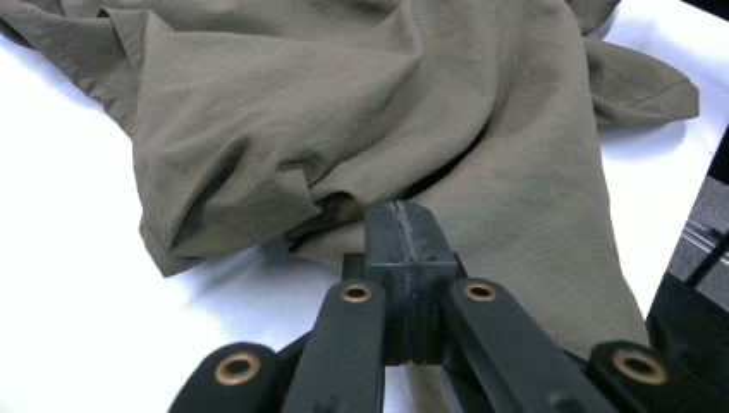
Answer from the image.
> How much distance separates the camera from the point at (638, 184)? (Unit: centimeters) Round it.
24
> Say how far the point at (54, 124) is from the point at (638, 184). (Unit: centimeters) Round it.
35
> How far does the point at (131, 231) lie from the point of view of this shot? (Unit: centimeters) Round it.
18
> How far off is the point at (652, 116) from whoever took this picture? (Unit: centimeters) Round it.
24
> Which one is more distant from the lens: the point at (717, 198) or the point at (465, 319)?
point at (717, 198)
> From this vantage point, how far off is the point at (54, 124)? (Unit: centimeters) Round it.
20
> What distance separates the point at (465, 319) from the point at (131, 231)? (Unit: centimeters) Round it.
17
